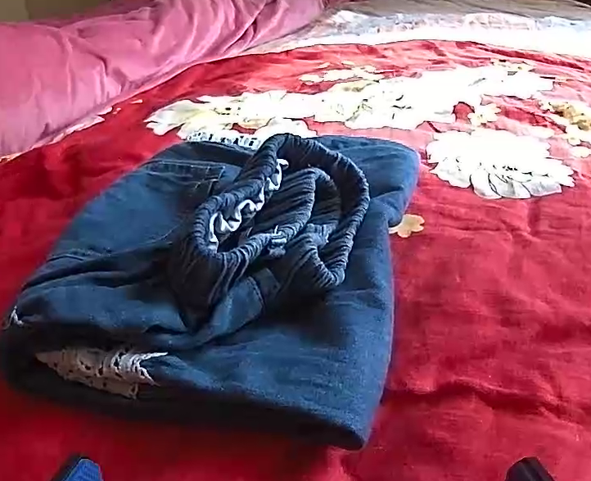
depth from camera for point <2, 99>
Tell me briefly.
Point <2, 99> is at a depth of 538 mm.
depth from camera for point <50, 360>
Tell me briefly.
Point <50, 360> is at a depth of 210 mm.
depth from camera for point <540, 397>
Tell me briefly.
Point <540, 397> is at a depth of 174 mm.
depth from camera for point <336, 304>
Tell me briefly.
Point <336, 304> is at a depth of 211 mm.
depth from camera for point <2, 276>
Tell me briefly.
Point <2, 276> is at a depth of 323 mm.
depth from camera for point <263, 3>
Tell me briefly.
Point <263, 3> is at a depth of 1102 mm.
